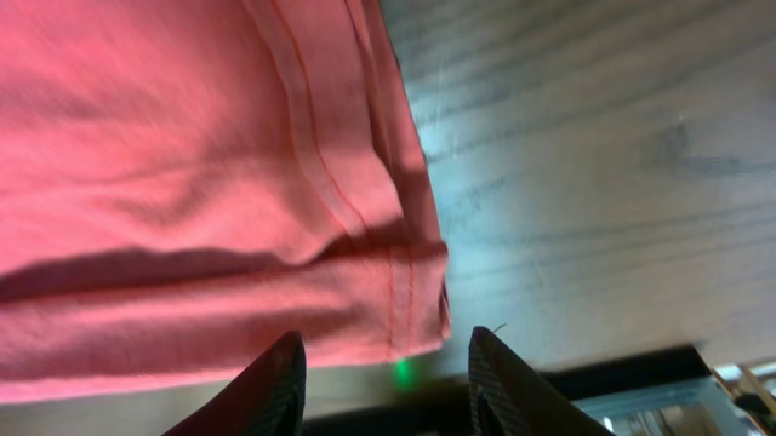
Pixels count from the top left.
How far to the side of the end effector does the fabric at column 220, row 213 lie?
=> left 4.5 cm
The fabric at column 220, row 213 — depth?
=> about 10.8 cm
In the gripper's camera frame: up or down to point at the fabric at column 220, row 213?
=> up
